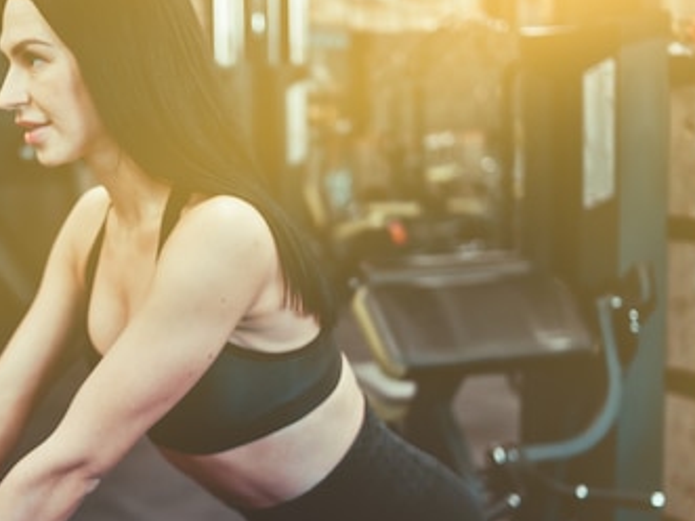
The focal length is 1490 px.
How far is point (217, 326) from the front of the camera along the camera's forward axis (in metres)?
1.39

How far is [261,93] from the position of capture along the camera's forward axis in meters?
9.08

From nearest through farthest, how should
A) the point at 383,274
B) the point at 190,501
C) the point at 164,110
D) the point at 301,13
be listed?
the point at 164,110 → the point at 383,274 → the point at 190,501 → the point at 301,13

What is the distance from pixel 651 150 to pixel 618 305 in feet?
1.26

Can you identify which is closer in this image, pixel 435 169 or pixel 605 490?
pixel 605 490

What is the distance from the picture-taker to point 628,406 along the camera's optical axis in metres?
3.56

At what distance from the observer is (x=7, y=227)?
8.32m

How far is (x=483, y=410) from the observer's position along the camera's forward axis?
6.02 meters

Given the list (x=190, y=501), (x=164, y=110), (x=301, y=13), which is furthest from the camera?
(x=301, y=13)

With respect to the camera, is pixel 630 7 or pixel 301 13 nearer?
pixel 630 7

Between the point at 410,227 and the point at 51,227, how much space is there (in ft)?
7.52

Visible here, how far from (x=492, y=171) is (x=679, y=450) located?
22.7 ft

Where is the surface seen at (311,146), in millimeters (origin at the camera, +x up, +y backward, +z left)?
(804, -10520, 252)

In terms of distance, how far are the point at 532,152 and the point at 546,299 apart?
55 centimetres

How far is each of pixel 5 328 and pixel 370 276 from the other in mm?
5652

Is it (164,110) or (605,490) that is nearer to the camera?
(164,110)

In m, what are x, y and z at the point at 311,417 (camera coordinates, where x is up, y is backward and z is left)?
(-0.15, -1.47, 0.04)

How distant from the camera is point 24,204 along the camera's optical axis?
9.42m

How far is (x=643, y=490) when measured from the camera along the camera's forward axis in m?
3.61

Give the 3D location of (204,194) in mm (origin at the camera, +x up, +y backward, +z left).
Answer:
(63, -1427, 137)

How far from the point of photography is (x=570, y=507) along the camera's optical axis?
370 centimetres

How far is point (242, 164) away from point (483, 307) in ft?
6.09

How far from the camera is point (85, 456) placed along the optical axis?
1.36 m
